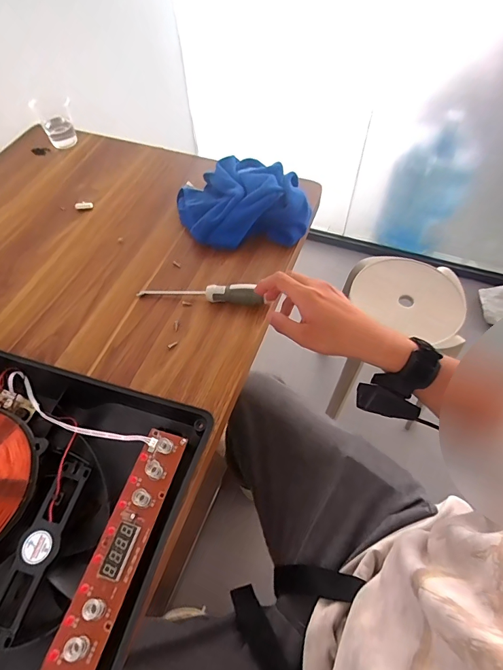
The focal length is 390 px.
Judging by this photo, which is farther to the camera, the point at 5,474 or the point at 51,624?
the point at 5,474

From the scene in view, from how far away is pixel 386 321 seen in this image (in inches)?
34.21

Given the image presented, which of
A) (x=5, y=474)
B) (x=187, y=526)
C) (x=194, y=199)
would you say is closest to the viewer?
(x=5, y=474)

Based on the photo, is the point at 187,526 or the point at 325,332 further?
the point at 187,526

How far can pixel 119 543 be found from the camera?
32.7cm

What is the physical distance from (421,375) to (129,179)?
1.894ft

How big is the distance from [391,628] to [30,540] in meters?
0.319

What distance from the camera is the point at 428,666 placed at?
27.1 cm

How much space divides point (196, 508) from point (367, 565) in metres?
0.714

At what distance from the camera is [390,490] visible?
0.522 meters

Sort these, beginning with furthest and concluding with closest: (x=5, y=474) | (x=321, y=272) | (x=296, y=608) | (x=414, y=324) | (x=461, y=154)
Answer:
(x=321, y=272) > (x=461, y=154) > (x=414, y=324) > (x=296, y=608) > (x=5, y=474)

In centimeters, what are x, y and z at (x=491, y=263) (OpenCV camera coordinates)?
(90.9, -27.2, 146.9)

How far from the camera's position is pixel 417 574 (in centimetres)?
31.2

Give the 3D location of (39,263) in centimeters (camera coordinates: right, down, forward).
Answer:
(-32.2, -10.9, 59.0)

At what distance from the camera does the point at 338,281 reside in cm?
155.2

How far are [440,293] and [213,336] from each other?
62.6cm

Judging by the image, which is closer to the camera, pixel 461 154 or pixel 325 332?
pixel 325 332

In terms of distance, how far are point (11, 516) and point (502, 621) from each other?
1.258ft

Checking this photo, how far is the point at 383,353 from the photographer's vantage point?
405 millimetres

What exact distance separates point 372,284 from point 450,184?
2.251ft

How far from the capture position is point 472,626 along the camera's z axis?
0.784 feet

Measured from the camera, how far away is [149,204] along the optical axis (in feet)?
2.153

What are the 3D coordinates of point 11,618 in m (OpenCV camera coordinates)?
(-0.192, 0.228, 0.311)
